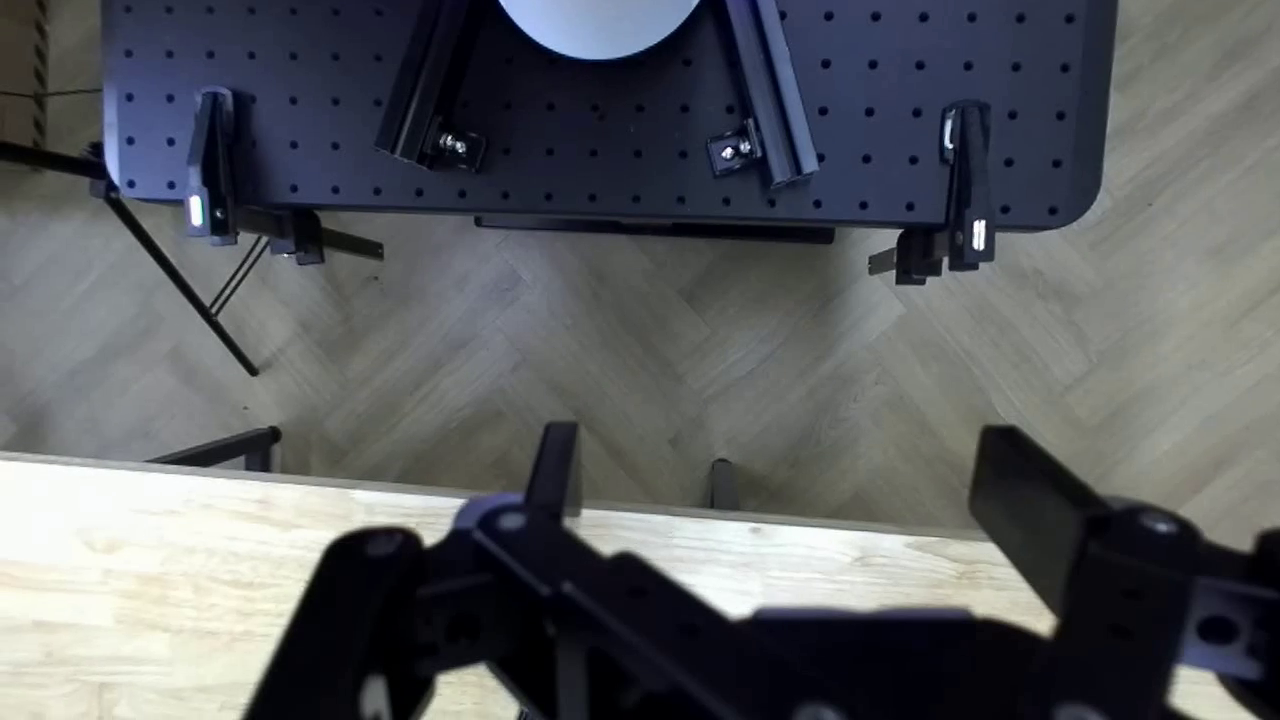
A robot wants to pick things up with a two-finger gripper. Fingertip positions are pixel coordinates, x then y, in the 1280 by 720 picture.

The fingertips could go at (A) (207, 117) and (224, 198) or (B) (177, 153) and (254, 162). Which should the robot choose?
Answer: B

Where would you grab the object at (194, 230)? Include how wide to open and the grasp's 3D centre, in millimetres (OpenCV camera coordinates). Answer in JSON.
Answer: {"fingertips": [[181, 164], [252, 165]], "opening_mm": 60, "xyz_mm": [-340, -159, 585]}

